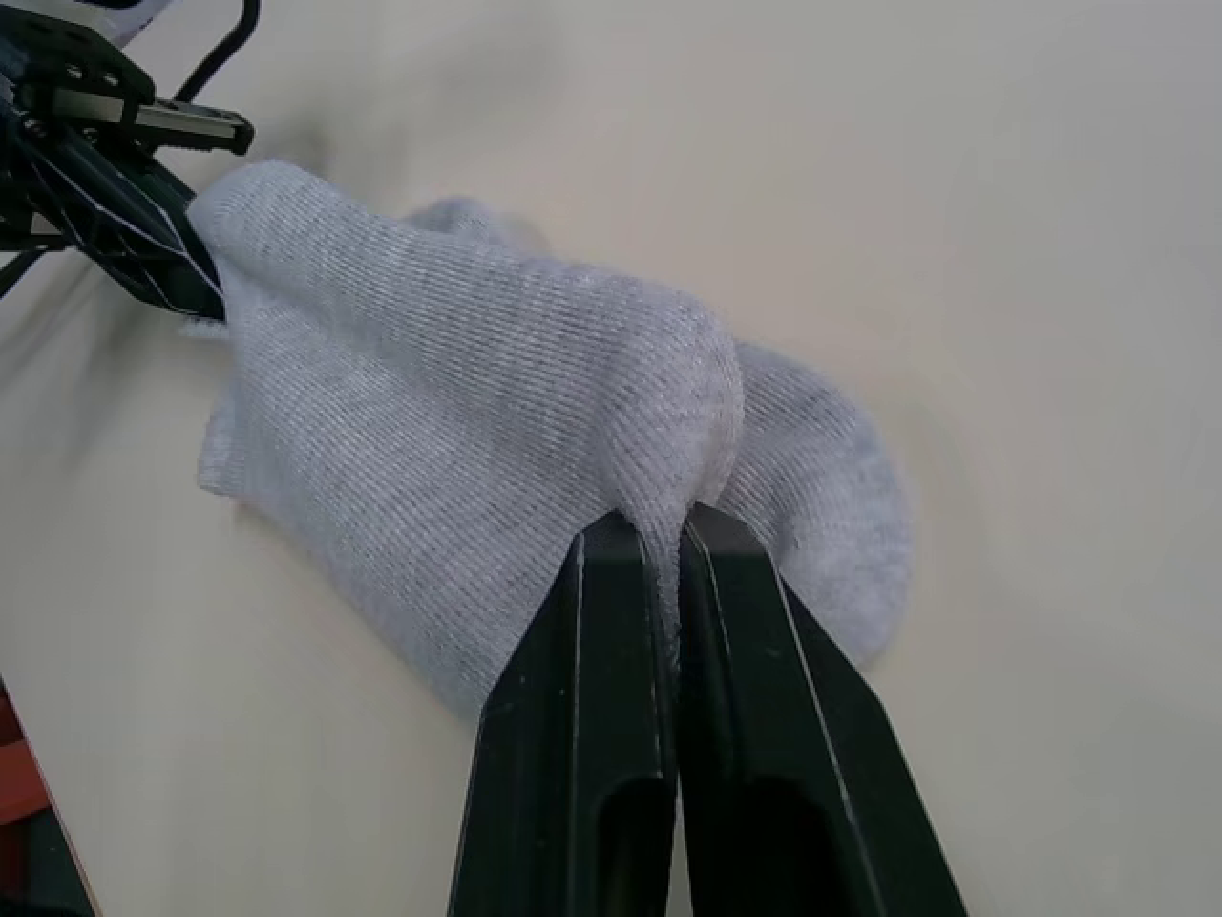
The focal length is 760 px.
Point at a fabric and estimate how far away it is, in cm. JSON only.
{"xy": [447, 396], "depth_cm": 12.7}
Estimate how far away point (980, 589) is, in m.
0.104
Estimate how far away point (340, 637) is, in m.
0.147
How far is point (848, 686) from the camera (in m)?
0.065
